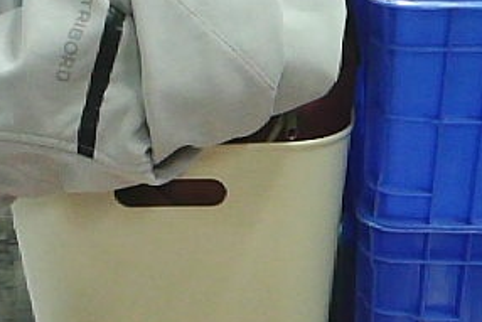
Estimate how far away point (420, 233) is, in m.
0.599
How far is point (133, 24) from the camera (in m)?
0.440
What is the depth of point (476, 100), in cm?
55.6
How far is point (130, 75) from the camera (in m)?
0.452
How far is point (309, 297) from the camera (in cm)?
62.4
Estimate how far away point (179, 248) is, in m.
0.594
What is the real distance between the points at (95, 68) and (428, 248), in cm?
28.2
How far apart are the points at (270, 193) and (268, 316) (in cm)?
10.2
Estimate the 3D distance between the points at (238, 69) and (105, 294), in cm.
22.5
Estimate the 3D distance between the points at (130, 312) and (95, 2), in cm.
25.3
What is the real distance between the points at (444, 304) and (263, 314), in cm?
13.8
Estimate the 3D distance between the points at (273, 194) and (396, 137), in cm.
9.4
